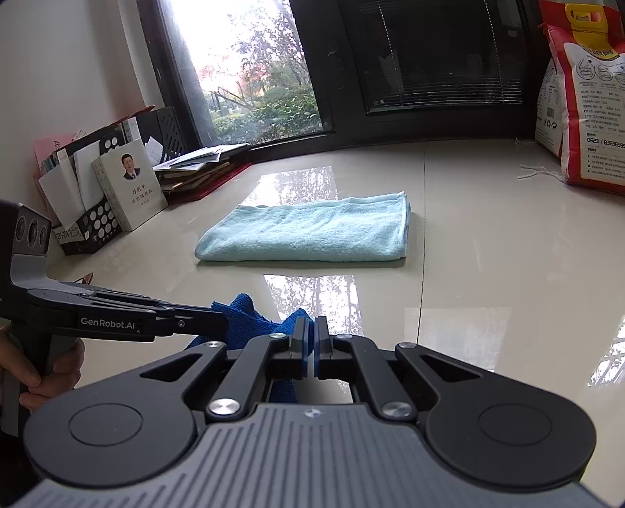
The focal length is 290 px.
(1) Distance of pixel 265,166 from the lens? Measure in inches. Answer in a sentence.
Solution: Measured from the camera, pixel 265,166 is 36.6 in away.
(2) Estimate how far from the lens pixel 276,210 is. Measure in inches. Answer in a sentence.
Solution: Pixel 276,210 appears at a camera distance of 19.1 in.
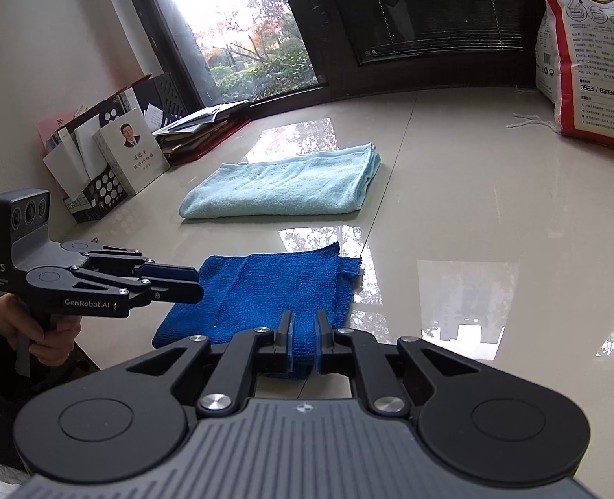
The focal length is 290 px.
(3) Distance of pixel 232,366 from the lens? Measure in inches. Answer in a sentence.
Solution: Measured from the camera, pixel 232,366 is 2.9 in away.
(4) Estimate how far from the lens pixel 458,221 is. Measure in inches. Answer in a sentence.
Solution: Pixel 458,221 appears at a camera distance of 10.5 in.
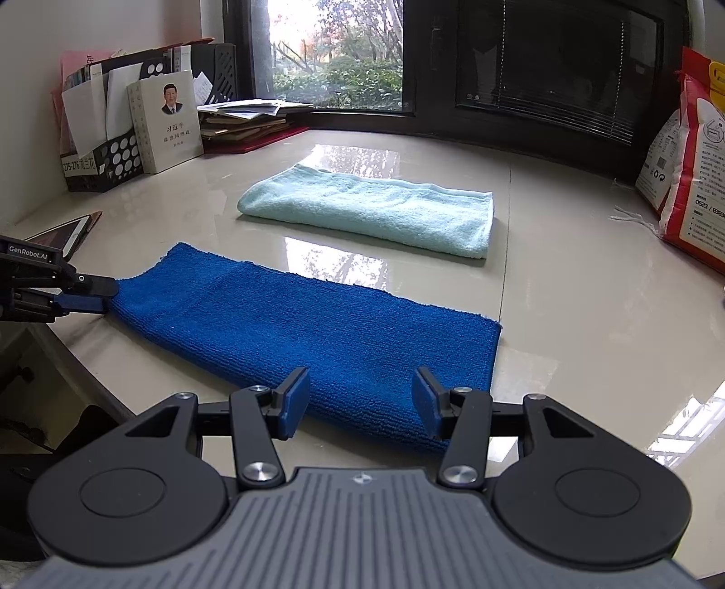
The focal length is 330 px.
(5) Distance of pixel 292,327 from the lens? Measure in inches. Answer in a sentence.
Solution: Measured from the camera, pixel 292,327 is 9.6 in away.
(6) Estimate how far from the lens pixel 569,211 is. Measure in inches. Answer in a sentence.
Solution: Pixel 569,211 appears at a camera distance of 18.0 in.
